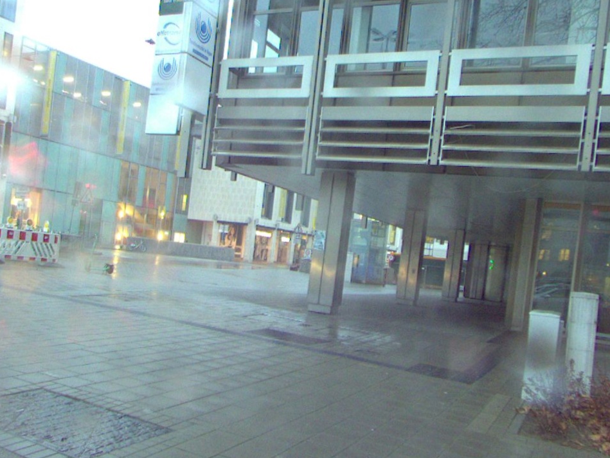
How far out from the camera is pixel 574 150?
36.4ft

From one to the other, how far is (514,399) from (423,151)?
645 centimetres

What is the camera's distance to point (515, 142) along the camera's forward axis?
493 inches

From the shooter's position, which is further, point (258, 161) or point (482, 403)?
point (258, 161)

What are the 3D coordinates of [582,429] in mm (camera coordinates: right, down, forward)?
(2747, 1929, 6532)

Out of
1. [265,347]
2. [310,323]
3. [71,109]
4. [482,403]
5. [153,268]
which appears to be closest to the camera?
[482,403]

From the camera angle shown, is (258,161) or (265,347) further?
(258,161)

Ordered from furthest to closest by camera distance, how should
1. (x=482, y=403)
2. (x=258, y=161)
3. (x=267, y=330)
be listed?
(x=258, y=161) > (x=267, y=330) > (x=482, y=403)

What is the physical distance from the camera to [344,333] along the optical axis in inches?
459

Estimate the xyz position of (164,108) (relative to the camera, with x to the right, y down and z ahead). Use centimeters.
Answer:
(-373, -306, 1663)

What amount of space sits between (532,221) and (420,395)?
937cm

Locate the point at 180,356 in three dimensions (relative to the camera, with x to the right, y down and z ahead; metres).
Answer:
(-1.49, 1.47, 7.43)

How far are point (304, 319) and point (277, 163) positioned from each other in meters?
3.50

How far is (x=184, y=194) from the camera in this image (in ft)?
257

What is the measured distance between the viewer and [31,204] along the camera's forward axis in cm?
2094

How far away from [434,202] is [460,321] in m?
3.78

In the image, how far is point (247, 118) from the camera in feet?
44.9

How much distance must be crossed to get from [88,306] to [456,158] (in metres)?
7.56

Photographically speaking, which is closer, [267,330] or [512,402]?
[512,402]

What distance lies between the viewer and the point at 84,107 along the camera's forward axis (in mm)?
63078

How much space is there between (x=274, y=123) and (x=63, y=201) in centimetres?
1334

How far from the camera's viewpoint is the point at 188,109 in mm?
13217

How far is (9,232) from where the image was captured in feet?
61.2
